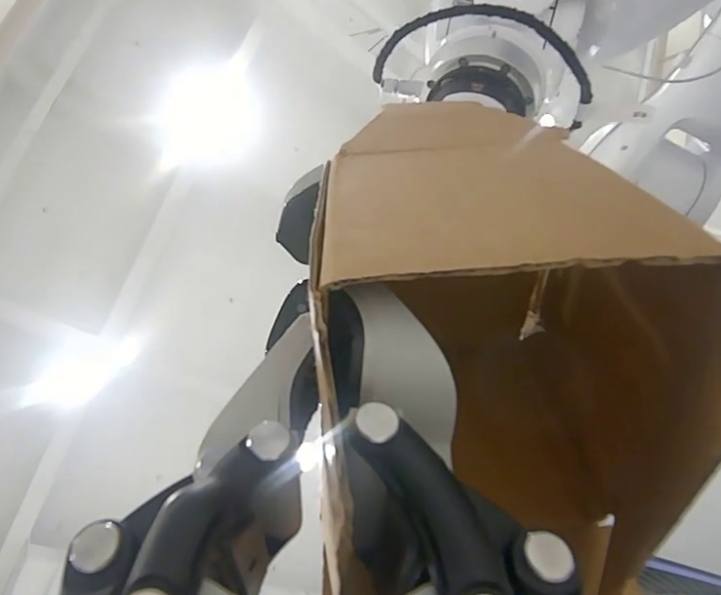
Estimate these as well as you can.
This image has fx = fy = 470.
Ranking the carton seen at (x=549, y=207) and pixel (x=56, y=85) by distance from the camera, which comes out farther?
pixel (x=56, y=85)
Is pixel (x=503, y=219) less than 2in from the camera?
no
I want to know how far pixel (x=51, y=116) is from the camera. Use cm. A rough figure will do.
about 363cm
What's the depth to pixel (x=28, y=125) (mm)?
about 3547mm
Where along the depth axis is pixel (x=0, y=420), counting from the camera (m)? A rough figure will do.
about 3.52m
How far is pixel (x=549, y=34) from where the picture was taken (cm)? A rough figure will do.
about 27cm
